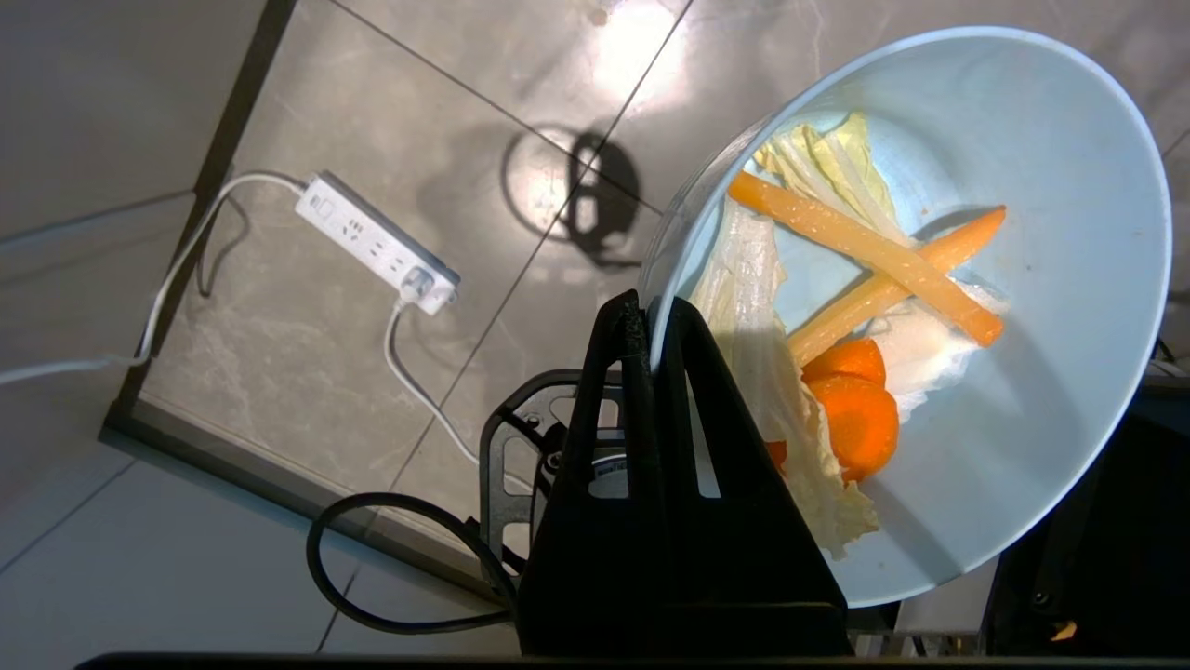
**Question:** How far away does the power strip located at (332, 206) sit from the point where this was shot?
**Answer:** roughly 72.8 centimetres

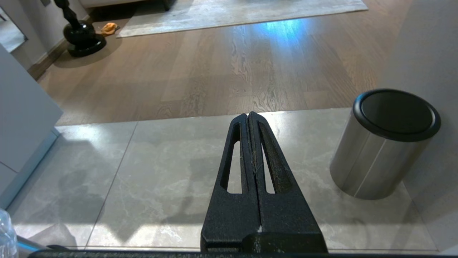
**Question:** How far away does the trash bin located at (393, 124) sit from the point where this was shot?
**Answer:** roughly 58.5 centimetres

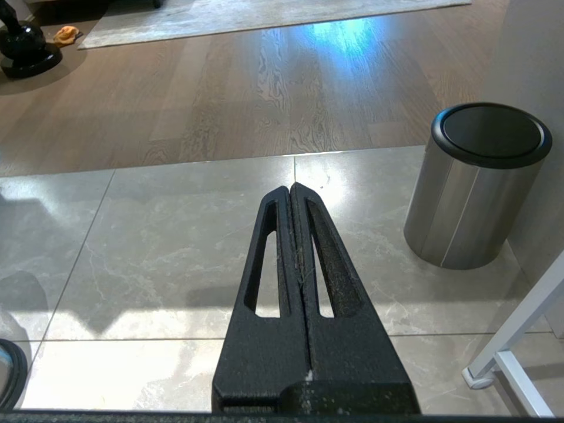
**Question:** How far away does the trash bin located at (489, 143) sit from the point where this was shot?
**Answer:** roughly 68.6 centimetres

